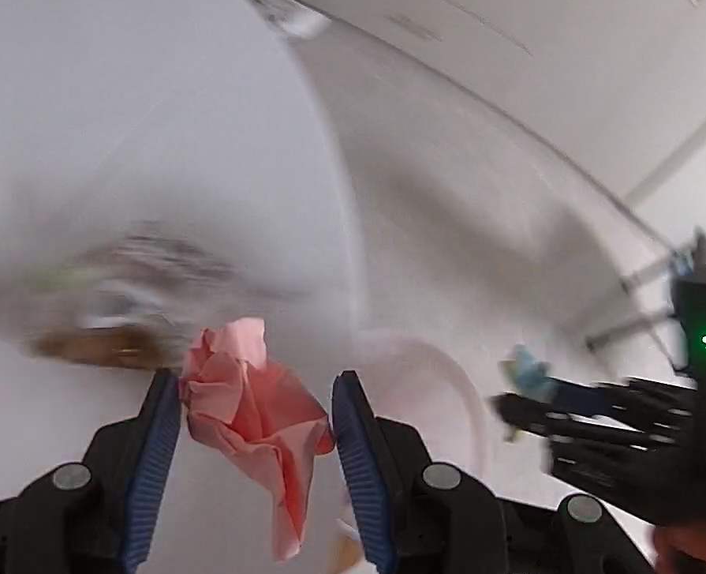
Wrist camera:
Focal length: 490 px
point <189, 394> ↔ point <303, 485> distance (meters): 0.034
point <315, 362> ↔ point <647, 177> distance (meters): 2.075
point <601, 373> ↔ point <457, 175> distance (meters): 0.819
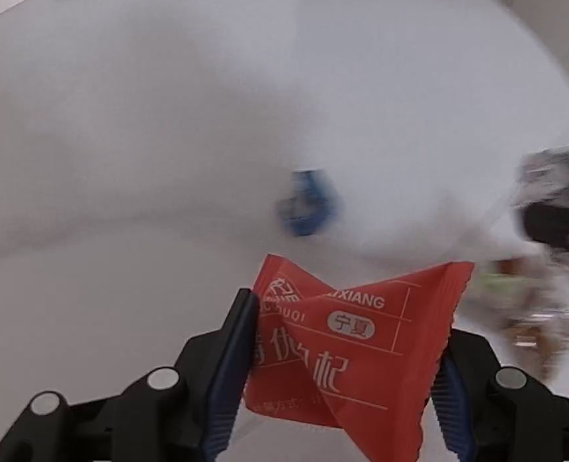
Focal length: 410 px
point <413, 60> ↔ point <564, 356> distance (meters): 0.346
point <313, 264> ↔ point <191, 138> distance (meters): 0.156
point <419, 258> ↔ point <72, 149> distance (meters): 0.319
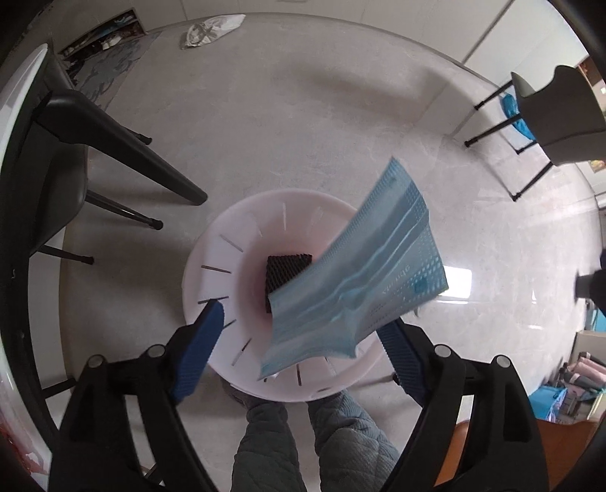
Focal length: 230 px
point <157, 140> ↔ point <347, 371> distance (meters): 1.072
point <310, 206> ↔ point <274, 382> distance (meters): 0.230
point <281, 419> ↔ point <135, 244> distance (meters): 0.817
